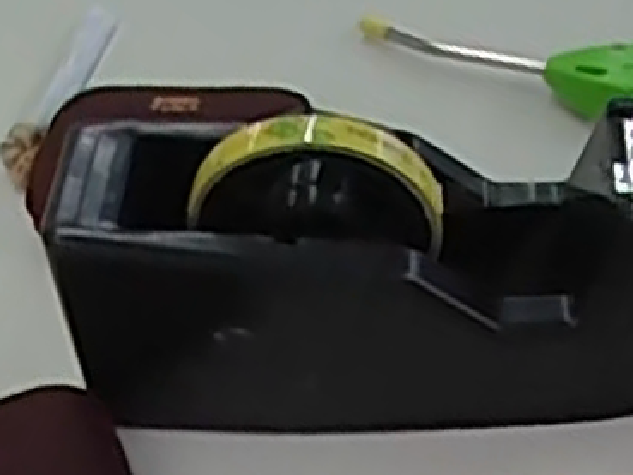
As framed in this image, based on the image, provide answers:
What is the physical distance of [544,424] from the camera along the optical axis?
1.379 feet

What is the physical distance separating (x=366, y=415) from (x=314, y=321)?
50 mm

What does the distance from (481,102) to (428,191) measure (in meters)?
0.161

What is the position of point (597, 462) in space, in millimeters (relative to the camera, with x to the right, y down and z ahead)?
(99, 79, 424)

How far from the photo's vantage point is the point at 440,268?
385mm

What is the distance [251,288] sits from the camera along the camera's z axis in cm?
38.7

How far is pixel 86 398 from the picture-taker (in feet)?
1.392

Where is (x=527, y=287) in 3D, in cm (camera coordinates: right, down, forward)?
(6.9, 1.6, 39.6)

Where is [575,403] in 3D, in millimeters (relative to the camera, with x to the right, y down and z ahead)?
(88, 57, 413)

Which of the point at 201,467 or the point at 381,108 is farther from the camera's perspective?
the point at 381,108

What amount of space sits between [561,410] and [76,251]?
171mm

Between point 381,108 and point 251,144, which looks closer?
point 251,144

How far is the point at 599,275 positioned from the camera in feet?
1.247

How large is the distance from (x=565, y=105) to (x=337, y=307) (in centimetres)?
17.7

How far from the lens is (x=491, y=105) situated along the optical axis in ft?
1.753

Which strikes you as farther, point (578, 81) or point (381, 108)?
point (381, 108)

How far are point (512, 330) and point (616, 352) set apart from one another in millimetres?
35

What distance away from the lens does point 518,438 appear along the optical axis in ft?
1.389

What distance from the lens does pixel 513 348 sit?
1.300ft

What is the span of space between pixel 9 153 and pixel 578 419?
0.867ft

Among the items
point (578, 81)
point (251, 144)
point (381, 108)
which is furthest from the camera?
point (381, 108)

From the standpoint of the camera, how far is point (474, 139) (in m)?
0.544

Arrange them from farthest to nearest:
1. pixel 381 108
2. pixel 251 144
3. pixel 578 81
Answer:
pixel 381 108, pixel 578 81, pixel 251 144
